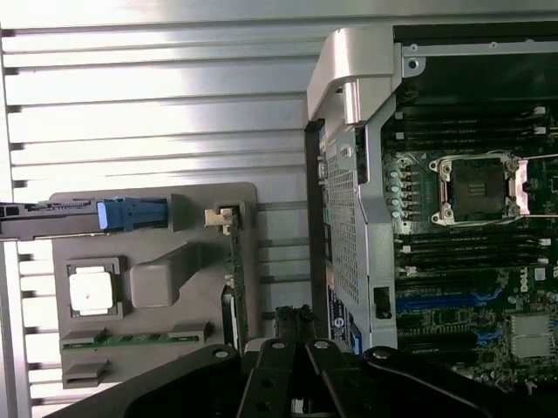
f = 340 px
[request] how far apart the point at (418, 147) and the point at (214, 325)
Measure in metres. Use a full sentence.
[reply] From the point at (418, 147) to the point at (214, 325) it is 0.287 m.
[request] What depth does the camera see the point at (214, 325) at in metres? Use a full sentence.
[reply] From the viewpoint of this photo, the point at (214, 325) is 0.370 m away.
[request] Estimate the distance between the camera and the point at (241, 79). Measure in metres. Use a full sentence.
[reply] From the lens, the point at (241, 79) is about 0.369 m away.
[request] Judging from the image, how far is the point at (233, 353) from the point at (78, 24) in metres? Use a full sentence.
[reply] The actual distance between the point at (233, 353) and the point at (78, 24) is close to 0.414 m.
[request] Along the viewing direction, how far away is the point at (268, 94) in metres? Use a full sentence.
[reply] The point at (268, 94) sits 0.370 m from the camera.
